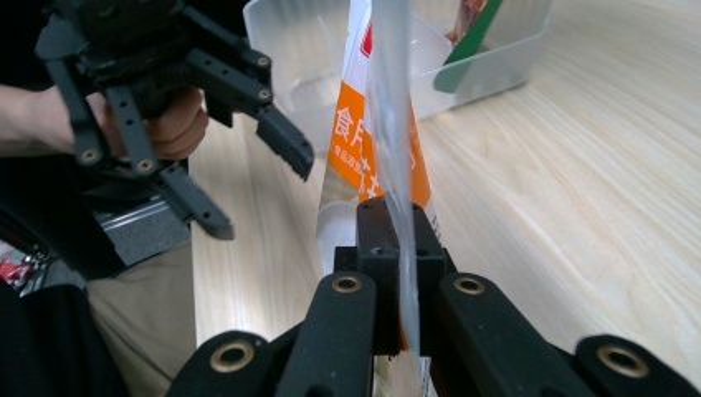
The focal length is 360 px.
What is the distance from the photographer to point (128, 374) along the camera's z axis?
330 millimetres

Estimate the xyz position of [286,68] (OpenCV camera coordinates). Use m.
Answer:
(-0.065, -0.134, 0.371)

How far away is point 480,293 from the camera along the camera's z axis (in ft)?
0.220

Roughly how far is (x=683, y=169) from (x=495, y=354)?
276 mm

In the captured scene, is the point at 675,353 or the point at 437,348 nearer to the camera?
the point at 437,348

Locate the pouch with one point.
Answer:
[372,141]

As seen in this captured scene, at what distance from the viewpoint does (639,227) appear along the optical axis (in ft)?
0.713

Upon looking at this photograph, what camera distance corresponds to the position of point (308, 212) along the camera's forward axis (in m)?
0.278

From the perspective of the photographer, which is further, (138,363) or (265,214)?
(138,363)

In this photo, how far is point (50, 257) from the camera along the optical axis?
3.942 ft

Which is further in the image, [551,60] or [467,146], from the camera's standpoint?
[551,60]

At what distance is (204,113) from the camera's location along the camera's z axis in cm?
24.1

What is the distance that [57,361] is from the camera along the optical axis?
29.5 centimetres

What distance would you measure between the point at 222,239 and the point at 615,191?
24.7 cm

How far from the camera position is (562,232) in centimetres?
22.5

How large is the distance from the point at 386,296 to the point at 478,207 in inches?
7.53

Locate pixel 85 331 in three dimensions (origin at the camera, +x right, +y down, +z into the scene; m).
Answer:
(-0.249, 0.125, 0.335)

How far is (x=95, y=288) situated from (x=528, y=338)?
0.448 m
